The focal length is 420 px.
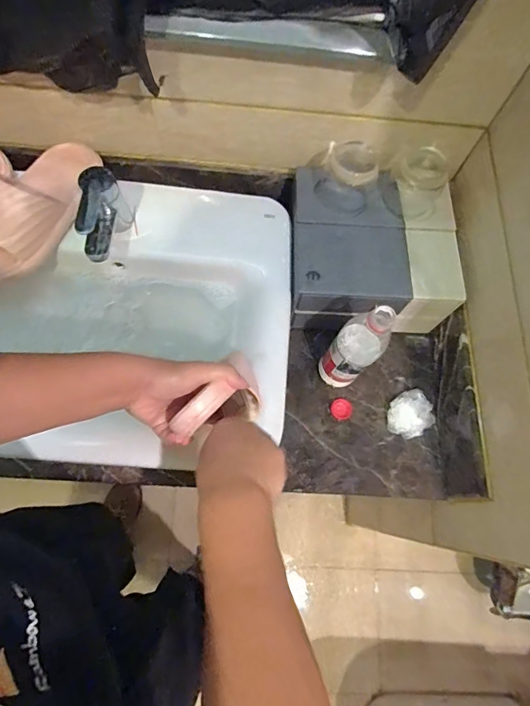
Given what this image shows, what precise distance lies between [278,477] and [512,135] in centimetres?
56.5

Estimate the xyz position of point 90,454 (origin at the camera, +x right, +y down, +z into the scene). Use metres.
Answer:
(-0.225, 0.130, 0.548)

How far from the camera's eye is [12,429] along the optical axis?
1.192 feet

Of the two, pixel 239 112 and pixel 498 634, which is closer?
pixel 239 112

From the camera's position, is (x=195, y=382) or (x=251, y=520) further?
(x=195, y=382)

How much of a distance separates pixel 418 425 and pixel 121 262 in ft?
1.752

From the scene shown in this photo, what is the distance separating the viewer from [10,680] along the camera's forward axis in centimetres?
24.9

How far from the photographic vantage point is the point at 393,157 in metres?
0.677

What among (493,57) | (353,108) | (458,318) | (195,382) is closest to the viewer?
(195,382)

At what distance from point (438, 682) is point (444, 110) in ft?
4.484

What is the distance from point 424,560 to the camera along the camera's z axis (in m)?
1.248

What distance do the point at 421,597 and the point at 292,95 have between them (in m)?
1.322

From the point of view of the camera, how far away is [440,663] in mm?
1175

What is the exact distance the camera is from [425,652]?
118.9cm

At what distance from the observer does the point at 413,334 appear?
737 millimetres

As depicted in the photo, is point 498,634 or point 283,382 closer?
point 283,382

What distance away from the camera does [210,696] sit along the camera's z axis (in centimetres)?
25.5

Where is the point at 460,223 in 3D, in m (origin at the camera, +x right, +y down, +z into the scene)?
(0.323, -0.214, 0.700)

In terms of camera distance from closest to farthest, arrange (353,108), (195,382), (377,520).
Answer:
(195,382) < (353,108) < (377,520)

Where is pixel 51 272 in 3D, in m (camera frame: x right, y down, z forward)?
(-0.334, -0.126, 0.660)

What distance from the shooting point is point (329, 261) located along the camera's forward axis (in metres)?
0.625

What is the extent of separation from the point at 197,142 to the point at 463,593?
1.348m

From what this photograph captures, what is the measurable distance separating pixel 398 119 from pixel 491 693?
142.7cm
